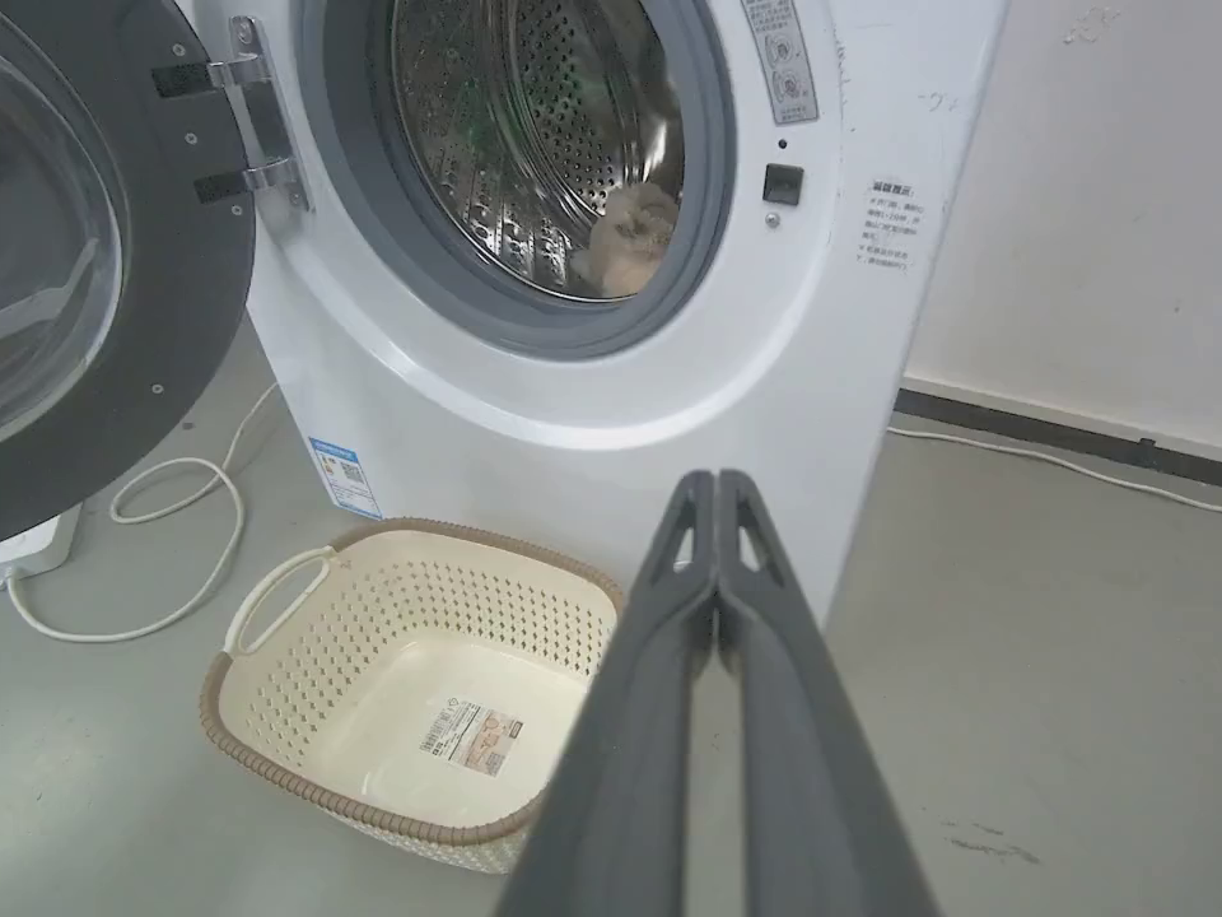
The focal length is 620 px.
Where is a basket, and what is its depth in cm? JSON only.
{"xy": [395, 704], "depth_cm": 60.0}
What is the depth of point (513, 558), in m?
0.579
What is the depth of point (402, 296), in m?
0.541
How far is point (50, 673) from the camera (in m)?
0.611
